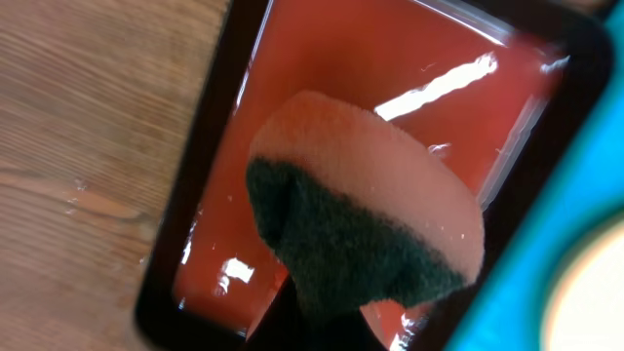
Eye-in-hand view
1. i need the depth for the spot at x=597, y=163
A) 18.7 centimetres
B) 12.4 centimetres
A
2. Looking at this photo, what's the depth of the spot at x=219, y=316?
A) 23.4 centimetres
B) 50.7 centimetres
A
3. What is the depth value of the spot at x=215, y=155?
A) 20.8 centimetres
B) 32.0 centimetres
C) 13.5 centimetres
A
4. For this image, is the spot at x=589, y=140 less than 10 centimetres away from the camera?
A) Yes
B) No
B
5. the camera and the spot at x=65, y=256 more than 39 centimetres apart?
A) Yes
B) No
B
